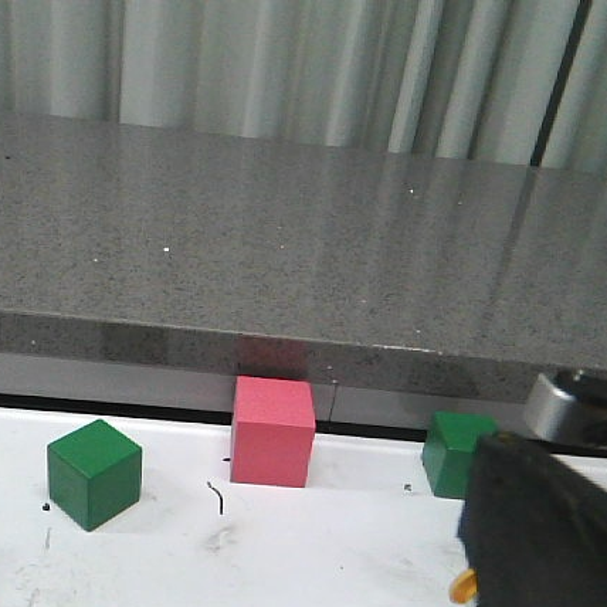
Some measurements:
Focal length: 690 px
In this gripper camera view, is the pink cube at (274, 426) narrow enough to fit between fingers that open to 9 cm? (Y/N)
Y.
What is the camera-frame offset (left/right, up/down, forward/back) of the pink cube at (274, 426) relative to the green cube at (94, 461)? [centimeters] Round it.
Right 13 cm, then up 2 cm, then forward 4 cm.
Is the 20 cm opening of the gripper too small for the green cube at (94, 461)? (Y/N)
N.
